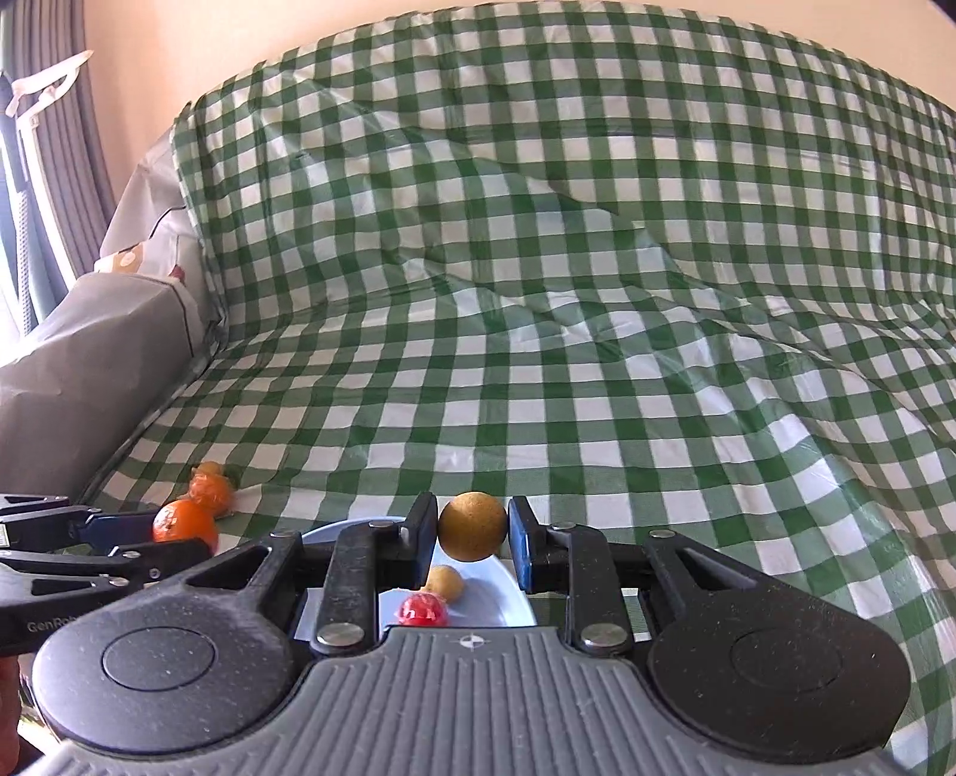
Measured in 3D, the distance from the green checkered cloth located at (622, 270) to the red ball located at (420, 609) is 46 centimeters.
